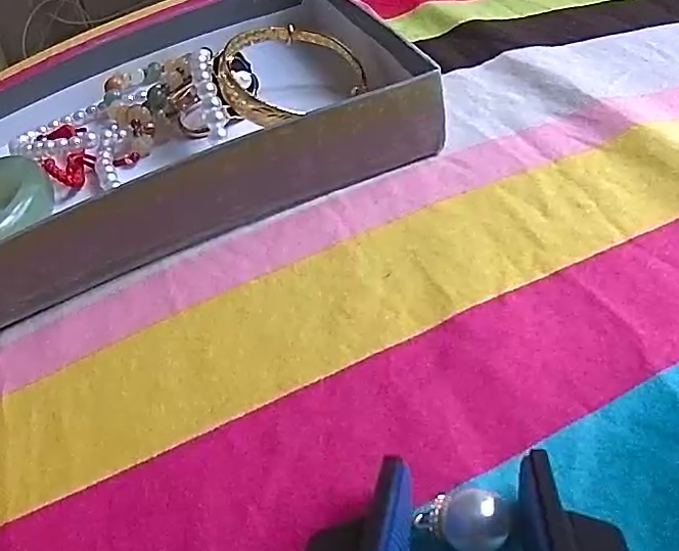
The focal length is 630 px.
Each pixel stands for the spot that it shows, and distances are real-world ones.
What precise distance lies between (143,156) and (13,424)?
13.0 centimetres

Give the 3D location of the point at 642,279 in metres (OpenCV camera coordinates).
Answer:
(0.083, 0.000, 0.159)

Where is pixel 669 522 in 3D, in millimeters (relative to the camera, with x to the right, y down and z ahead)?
(66, 51, 109)

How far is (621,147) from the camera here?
0.205 meters

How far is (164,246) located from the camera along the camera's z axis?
0.663ft

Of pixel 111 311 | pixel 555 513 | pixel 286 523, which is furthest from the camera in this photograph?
pixel 111 311

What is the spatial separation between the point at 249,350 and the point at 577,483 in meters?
0.091

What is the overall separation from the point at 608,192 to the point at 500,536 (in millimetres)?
123

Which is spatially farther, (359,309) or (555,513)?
(359,309)

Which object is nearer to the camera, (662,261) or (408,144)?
(662,261)

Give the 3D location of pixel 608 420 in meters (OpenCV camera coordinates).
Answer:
(0.060, 0.033, 0.131)

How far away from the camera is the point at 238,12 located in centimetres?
32.4

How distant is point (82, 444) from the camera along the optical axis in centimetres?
15.6

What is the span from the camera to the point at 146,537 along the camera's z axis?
5.23 inches

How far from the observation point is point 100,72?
1.039ft

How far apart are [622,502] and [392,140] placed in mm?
137

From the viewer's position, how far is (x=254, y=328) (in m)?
0.174

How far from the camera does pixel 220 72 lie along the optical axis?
237mm

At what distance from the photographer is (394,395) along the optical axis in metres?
0.149

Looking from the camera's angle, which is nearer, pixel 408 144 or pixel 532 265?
pixel 532 265

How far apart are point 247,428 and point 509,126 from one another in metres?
0.149

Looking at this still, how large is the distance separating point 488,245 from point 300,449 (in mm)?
81

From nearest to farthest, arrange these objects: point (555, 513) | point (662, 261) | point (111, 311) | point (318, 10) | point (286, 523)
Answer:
1. point (555, 513)
2. point (286, 523)
3. point (662, 261)
4. point (111, 311)
5. point (318, 10)
